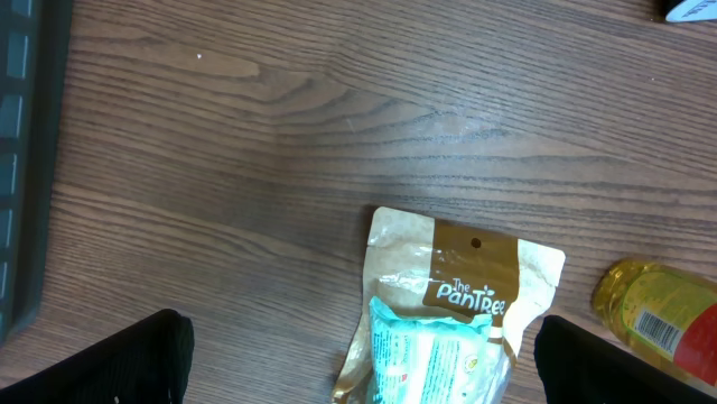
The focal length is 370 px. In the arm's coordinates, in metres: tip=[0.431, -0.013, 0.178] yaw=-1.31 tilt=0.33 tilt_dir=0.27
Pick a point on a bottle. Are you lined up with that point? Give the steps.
Bottle: at (653, 301)
Going straight down, the gripper lands at: (359, 218)
Error right in the picture ≈ 0.191 m
Error up in the picture ≈ -0.045 m
Picture right, in the arm's axes = (cos(yaw), sin(yaw)) = (cos(-1.31), sin(-1.31)) = (0.258, -0.966)
Picture up, in the arm's axes = (-sin(yaw), cos(yaw)) = (0.966, 0.258)
Move = error right · picture right + error up · picture up = 0.191 · (0.258, -0.966) + (-0.045) · (0.966, 0.258) = (0.006, -0.196) m
New position = tip + move = (0.431, -0.013) + (0.006, -0.196) = (0.437, -0.209) m
Distance to move = √(0.006² + (-0.196)²) = 0.196 m
Lined up (within 0.02 m)? 0.196 ≥ 0.02, so no
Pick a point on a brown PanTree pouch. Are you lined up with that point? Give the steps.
Brown PanTree pouch: at (446, 269)
Going straight down, the gripper lands at: (359, 218)
Error right in the picture ≈ 0.059 m
Error up in the picture ≈ -0.028 m
Picture right, in the arm's axes = (cos(yaw), sin(yaw)) = (cos(-1.31), sin(-1.31)) = (0.258, -0.966)
Picture up, in the arm's axes = (-sin(yaw), cos(yaw)) = (0.966, 0.258)
Move = error right · picture right + error up · picture up = 0.059 · (0.258, -0.966) + (-0.028) · (0.966, 0.258) = (-0.012, -0.064) m
New position = tip + move = (0.431, -0.013) + (-0.012, -0.064) = (0.419, -0.077) m
Distance to move = √((-0.012)² + (-0.064)²) = 0.065 m
Lined up (within 0.02 m)? 0.065 ≥ 0.02, so no
